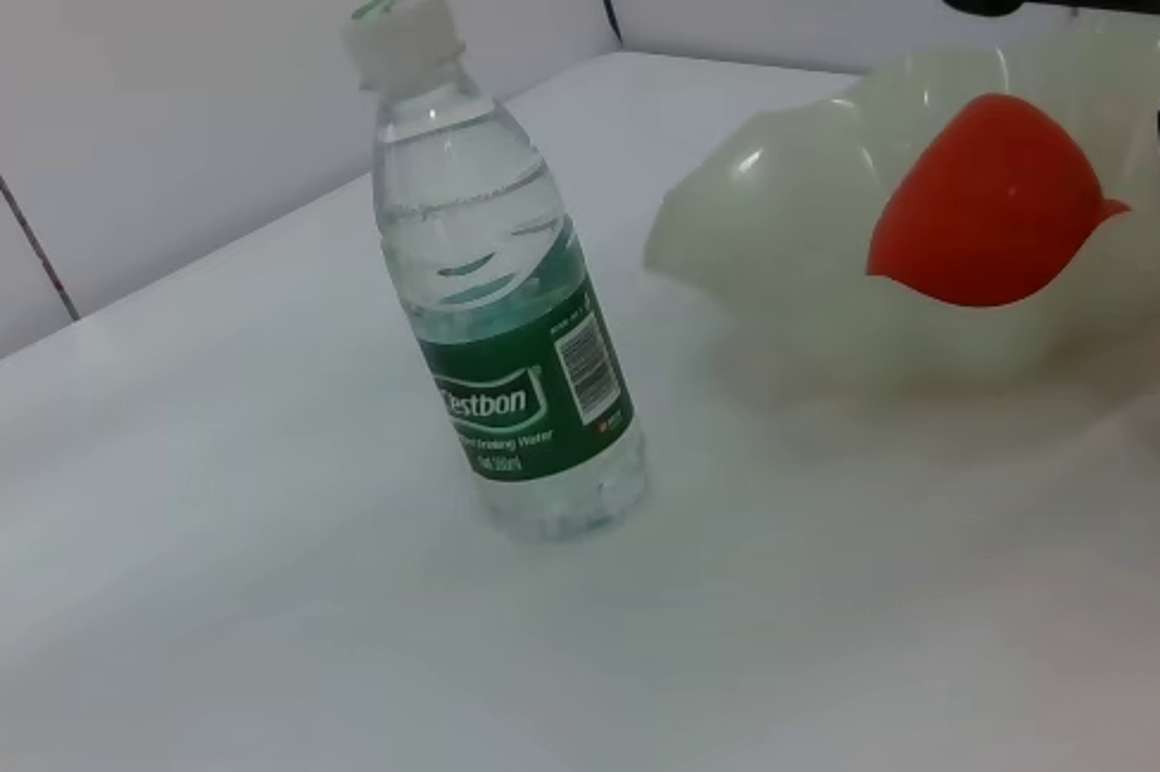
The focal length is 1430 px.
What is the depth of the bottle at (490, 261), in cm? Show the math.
True span ~ 5.8 cm
Edges: (399, 298), (571, 229)
Span in pixels = sqrt((571 - 399)**2 + (298 - 229)**2) = 185 px
Depth = focal length * true span / span in pixels = 1430 * 5.8 / 185 = 44.8 cm
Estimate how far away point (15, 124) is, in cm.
83.0
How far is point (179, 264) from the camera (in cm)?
90.0
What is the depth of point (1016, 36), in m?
0.649
